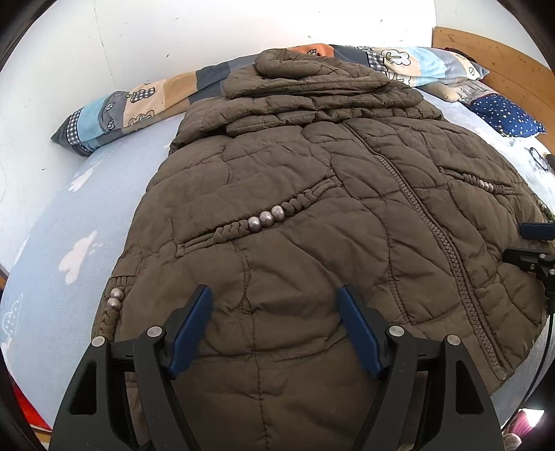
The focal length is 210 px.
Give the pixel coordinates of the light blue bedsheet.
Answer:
(69,226)

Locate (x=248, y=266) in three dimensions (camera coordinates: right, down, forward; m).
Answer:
(-0.016, 0.020, 0.124)

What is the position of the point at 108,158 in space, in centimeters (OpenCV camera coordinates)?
(-48.6, -21.3, 44.7)

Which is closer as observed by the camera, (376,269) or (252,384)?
(252,384)

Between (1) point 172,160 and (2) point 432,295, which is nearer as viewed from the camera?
(2) point 432,295

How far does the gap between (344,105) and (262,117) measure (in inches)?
4.51

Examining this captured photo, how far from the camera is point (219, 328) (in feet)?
0.32

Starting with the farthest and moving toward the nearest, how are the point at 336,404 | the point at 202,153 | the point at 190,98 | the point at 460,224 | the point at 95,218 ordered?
the point at 190,98 > the point at 95,218 > the point at 202,153 > the point at 460,224 > the point at 336,404

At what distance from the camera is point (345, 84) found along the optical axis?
0.23 metres

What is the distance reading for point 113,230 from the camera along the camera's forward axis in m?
0.22

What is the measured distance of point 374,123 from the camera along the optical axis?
0.23 metres

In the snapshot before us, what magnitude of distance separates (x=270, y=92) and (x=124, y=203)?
10.33 inches

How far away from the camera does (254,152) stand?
20.6 centimetres

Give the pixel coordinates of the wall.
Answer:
(104, 42)

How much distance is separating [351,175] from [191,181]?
0.14 m

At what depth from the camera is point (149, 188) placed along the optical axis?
0.664ft

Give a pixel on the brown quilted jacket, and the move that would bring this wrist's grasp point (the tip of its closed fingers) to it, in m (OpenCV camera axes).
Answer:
[312,208], offset (0.025, -0.051, 0.013)

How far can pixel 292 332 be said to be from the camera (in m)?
0.10

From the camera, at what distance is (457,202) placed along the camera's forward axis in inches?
5.11

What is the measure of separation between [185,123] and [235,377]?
31.4 centimetres
